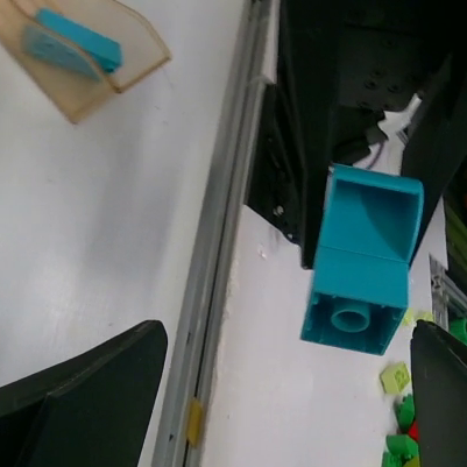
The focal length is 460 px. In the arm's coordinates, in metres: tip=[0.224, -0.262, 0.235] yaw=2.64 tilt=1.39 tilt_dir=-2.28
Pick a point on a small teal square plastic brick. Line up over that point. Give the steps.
Small teal square plastic brick: pixel (358, 302)
Going straight down, the gripper lands at: (12, 403)
Offset right in the picture: about 0.019 m
Offset up in the picture: about 0.011 m
Picture right, in the arm's axes = (cos(yaw), sin(yaw)) = (cos(2.64), sin(2.64)) = (-0.877, 0.481)
Picture up, in the arm's axes = (-sin(yaw), cos(yaw)) = (-0.481, -0.877)
Move = offset right * picture right + offset up * picture up = 0.019 * (-0.877, 0.481) + 0.011 * (-0.481, -0.877) = (-0.022, -0.001) m
New position = tip + move = (0.224, -0.262) + (-0.022, -0.001) = (0.202, -0.263) m
Distance to move = sqrt((-0.022)^2 + (-0.001)^2) = 0.022 m
Lined up before moving (within 0.02 m)? 0.022 >= 0.02, so no
